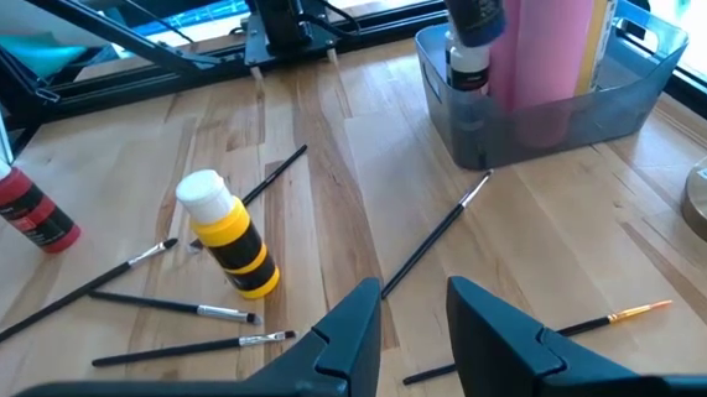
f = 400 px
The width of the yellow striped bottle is 3.2 centimeters.
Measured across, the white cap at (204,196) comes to 2.5 centimeters.
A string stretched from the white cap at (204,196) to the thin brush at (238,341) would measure 10.3 centimeters.
